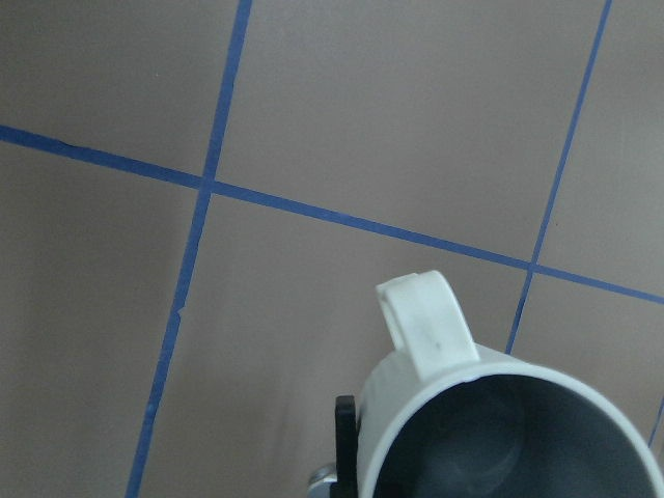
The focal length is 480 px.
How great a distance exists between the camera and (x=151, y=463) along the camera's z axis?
397 mm

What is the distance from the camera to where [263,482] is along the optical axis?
1.481ft

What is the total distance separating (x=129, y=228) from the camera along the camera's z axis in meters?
0.36

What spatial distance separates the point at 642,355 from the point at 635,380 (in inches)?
1.57

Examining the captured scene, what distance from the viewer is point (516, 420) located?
0.21 meters

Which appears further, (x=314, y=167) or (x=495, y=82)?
(x=495, y=82)

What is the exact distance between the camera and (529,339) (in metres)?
0.59

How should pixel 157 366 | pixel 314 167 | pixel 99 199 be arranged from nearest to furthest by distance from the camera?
pixel 99 199 < pixel 157 366 < pixel 314 167

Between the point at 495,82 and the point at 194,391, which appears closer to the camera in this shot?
the point at 194,391

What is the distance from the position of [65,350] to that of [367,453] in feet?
0.91

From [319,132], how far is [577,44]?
337 millimetres

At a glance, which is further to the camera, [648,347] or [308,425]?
[648,347]

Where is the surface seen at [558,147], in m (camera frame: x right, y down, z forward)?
(0.259, -0.119, 0.553)

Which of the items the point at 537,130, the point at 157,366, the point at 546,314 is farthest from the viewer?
the point at 546,314

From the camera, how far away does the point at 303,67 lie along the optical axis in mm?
394

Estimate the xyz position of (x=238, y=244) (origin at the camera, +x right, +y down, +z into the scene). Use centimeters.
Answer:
(-7.8, -0.6, 39.7)

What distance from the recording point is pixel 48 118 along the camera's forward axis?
319 mm

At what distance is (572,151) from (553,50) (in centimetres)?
11.8

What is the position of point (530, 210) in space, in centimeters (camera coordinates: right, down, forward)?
(22.6, -4.8, 55.2)

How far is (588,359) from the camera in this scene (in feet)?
2.17

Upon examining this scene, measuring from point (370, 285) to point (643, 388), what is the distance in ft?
1.83

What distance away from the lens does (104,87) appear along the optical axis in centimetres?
33.1

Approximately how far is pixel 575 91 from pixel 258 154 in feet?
1.27
